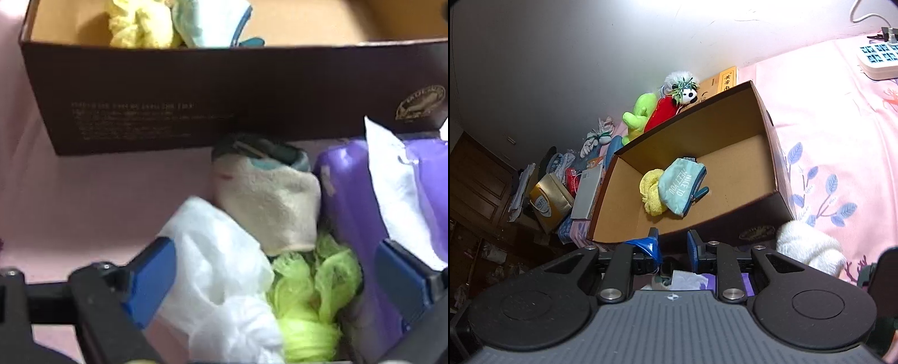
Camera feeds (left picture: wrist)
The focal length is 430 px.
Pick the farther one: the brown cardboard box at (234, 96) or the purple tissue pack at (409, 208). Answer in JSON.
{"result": "brown cardboard box"}
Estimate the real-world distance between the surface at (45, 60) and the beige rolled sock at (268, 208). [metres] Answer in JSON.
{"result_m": 0.151}
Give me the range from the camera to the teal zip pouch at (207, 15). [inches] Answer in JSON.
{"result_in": 13.8}
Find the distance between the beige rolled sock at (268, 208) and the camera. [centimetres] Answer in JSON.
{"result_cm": 24.2}
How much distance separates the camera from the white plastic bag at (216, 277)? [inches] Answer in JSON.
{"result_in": 7.9}
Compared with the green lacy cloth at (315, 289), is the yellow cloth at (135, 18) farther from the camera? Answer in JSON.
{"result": true}
